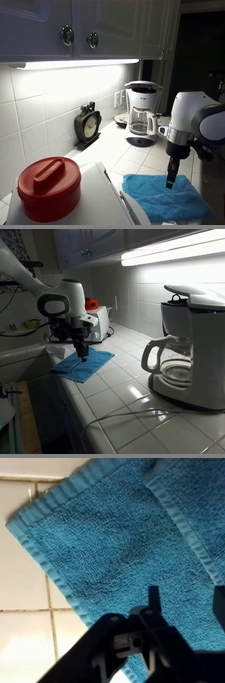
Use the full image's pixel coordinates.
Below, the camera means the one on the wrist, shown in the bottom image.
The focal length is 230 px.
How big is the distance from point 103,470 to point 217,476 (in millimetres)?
86

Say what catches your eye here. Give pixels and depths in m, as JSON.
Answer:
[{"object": "blue towel", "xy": [116, 546], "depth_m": 0.187}]

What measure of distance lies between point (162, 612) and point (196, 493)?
0.352ft

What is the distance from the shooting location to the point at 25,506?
18.0cm

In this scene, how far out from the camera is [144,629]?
11.1cm

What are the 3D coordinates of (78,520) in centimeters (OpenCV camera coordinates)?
(-2.5, -3.8, 17.9)

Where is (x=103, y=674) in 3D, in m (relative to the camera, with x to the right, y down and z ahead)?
(-0.004, 0.045, 0.100)

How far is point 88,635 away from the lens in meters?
0.108

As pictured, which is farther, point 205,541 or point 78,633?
point 78,633

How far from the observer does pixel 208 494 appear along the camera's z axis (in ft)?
0.559

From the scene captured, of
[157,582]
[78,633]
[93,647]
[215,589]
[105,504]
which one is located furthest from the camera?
[78,633]

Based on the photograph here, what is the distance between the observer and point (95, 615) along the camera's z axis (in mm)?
210

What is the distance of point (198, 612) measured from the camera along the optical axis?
20.8 centimetres

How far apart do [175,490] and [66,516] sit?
8.4cm

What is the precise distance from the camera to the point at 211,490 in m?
0.169

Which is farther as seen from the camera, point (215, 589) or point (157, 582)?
point (157, 582)

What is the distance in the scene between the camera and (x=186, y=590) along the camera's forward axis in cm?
20.1

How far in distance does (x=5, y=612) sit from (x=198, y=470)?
0.197 meters
